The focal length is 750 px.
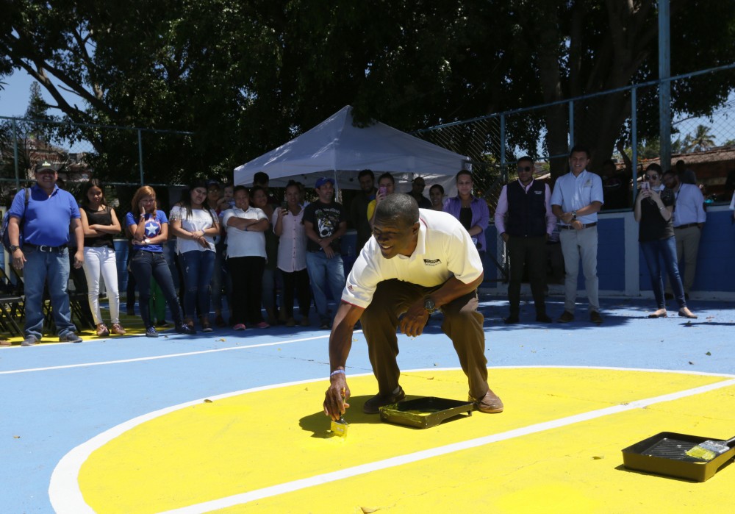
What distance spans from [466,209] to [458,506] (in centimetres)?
735

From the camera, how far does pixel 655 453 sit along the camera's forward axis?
369 cm

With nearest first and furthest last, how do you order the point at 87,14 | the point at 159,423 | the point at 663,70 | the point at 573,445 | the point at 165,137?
1. the point at 573,445
2. the point at 159,423
3. the point at 663,70
4. the point at 165,137
5. the point at 87,14

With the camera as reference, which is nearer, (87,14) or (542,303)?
(542,303)

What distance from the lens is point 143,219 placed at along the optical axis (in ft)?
33.0

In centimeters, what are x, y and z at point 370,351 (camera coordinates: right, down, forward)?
(2, 65, 520)

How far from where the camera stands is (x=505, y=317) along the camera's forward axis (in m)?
10.8

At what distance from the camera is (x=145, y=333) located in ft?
33.3

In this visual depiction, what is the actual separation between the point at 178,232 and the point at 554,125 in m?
6.96

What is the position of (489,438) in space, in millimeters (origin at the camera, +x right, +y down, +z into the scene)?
(711, 1054, 4348)

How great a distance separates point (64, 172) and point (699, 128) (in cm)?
1214

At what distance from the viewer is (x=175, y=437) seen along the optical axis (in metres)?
4.62

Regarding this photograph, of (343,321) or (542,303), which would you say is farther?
(542,303)

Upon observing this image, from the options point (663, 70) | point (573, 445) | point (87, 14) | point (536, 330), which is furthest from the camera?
point (87, 14)

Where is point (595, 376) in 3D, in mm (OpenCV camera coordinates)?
(1886, 984, 6188)

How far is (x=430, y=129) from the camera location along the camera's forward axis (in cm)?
1537

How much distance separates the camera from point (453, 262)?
4.78m

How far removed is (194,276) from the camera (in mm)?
10219

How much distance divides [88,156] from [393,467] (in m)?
14.0

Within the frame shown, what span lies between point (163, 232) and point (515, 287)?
484 cm

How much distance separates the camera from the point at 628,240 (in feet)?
41.0

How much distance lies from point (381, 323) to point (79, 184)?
583 inches

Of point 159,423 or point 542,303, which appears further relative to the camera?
point 542,303
